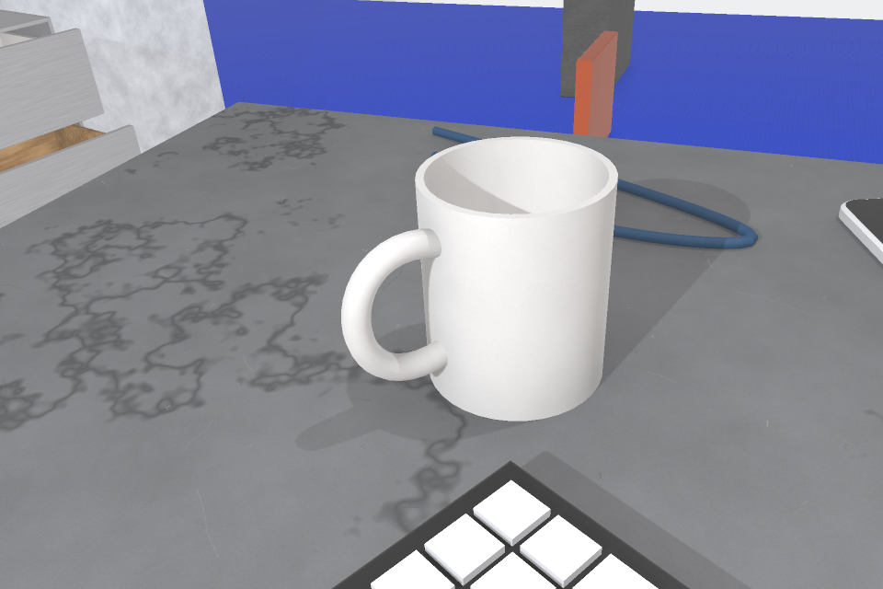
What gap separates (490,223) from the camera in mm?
240

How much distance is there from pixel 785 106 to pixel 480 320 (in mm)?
3171

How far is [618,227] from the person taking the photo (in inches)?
15.49

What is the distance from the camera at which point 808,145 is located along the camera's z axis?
2.681 meters

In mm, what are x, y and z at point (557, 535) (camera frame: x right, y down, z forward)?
(33, 68, 216)

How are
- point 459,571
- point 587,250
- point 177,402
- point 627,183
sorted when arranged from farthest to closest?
point 627,183
point 177,402
point 587,250
point 459,571

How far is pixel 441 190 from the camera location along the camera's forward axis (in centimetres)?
29.0

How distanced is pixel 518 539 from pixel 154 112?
223.6cm

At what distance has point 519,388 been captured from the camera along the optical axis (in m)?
0.274

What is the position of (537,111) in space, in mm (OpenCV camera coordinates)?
(393, -746, 3119)

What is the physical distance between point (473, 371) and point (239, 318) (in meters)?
0.129

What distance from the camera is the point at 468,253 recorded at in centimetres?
25.0

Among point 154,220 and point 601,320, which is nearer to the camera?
point 601,320

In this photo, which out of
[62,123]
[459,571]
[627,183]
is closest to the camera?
[459,571]

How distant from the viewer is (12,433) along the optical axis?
290mm

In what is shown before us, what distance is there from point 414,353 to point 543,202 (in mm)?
82

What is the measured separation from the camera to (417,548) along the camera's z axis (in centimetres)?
21.8

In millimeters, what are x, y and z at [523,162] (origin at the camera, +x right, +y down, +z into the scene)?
(32, -52, 299)

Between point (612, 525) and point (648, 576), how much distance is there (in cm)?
3.3

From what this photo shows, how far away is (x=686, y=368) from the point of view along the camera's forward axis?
0.303 m

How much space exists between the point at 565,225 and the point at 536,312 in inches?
1.28

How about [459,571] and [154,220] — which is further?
[154,220]

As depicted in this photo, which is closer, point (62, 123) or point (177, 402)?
point (177, 402)
